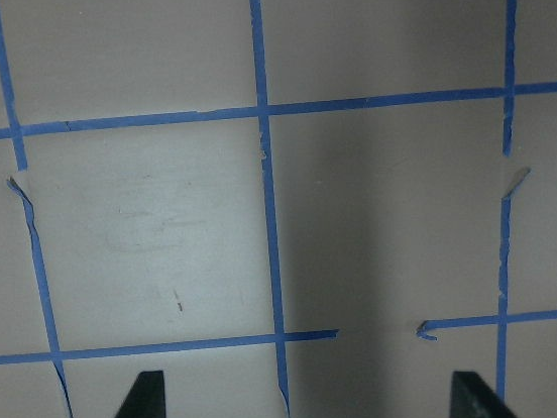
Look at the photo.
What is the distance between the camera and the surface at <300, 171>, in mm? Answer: 467 mm
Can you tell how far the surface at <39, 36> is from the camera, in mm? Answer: 431 mm
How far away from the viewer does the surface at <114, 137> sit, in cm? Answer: 45.2 cm
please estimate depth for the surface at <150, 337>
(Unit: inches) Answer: 19.5 in
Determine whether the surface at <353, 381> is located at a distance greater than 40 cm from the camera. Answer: yes
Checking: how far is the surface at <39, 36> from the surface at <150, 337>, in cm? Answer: 31.7 cm
